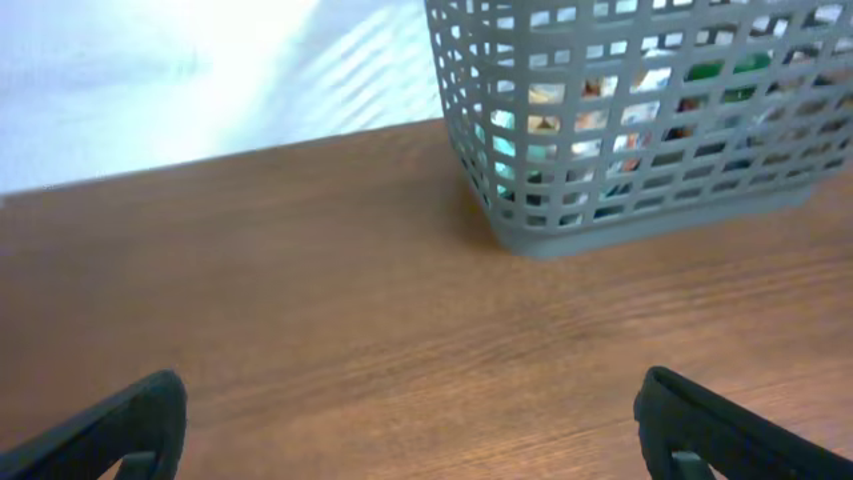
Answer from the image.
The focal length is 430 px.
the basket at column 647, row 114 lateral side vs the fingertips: Right.
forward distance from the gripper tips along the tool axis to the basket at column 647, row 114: 236 millimetres.
